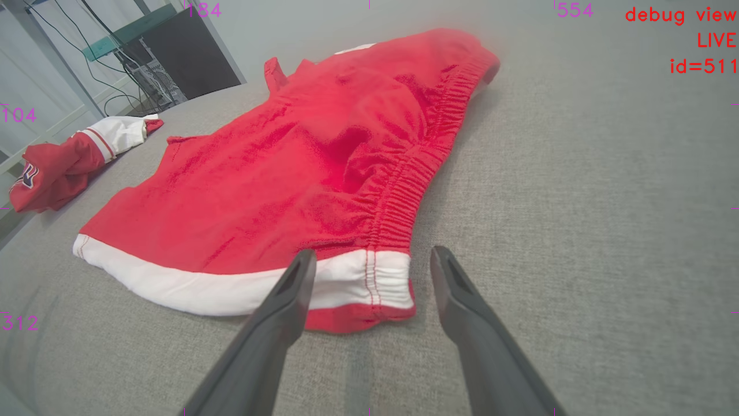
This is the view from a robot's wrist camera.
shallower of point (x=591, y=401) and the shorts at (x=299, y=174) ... Point (x=591, y=401)
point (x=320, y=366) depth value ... 11.2 cm
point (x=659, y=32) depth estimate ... 19.7 cm
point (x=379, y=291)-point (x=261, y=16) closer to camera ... Point (x=379, y=291)
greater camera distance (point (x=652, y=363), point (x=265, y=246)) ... Point (x=265, y=246)
